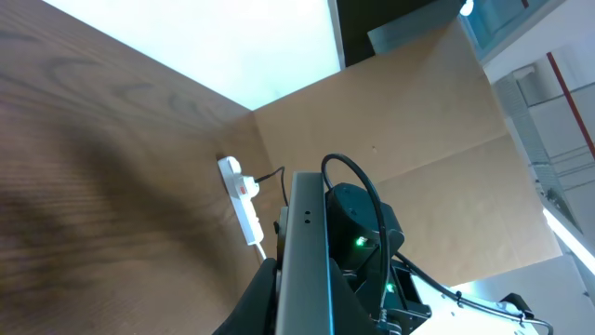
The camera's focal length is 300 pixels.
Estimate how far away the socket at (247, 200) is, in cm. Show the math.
Physical size ≈ 20.6 cm
Endpoints: (230, 157), (262, 238)
Size in the image = √((262 − 230)² + (238 − 157)²) = 87 px
Depth = focal length × physical size ÷ size in the image = 300 × 20.6 ÷ 87 = 71.0 cm
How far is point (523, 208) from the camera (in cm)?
91.7
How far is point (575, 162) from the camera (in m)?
2.569
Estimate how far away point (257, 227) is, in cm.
72.0
